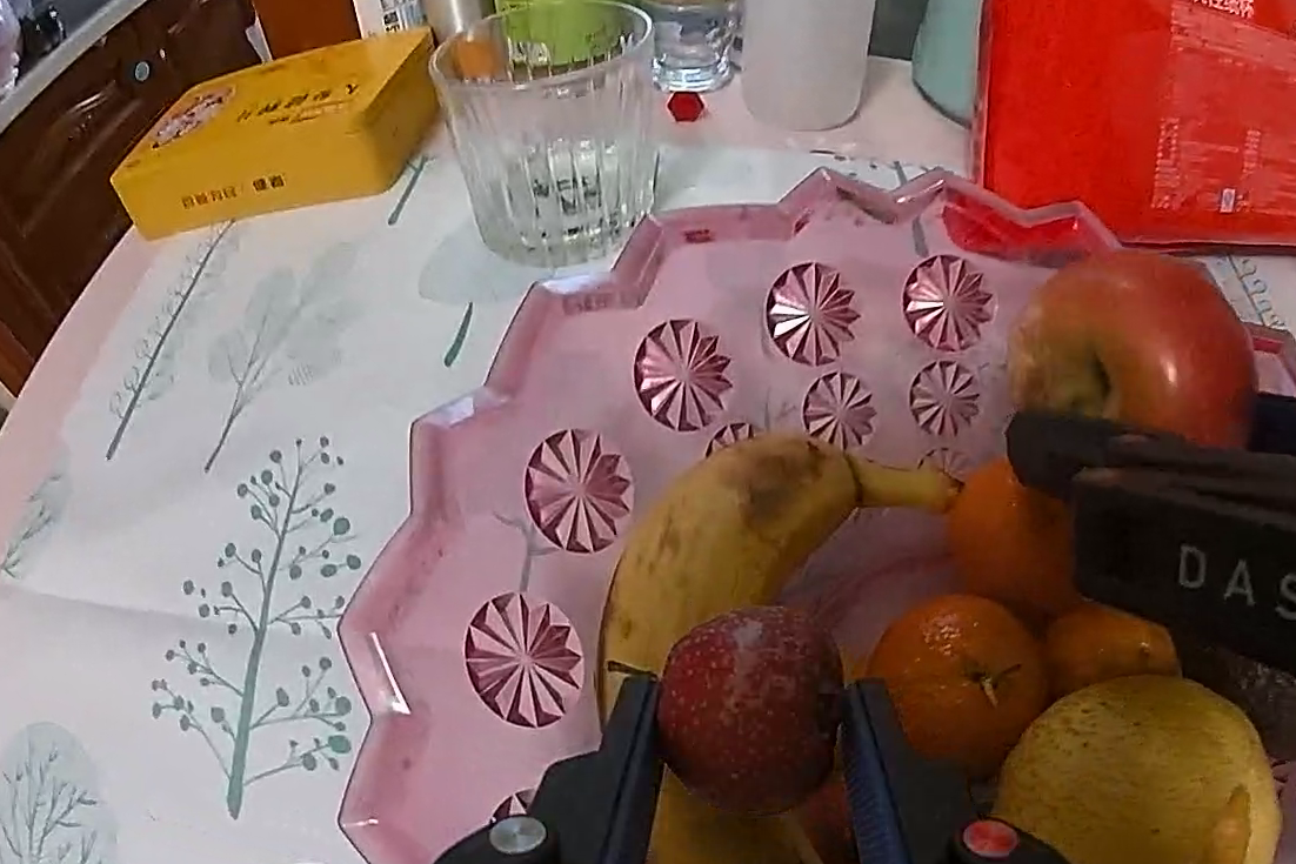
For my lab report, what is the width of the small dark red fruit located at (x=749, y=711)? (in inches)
Approximately 1.1 in

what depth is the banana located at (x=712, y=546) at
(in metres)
Approximately 0.153 m

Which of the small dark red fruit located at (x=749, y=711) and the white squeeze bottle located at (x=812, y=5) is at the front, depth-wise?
The small dark red fruit

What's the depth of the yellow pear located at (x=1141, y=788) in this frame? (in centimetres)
Approximately 11.0 cm

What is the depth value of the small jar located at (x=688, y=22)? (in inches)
Approximately 11.9 in

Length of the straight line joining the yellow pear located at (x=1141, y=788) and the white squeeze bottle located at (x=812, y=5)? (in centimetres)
Approximately 32.4 cm

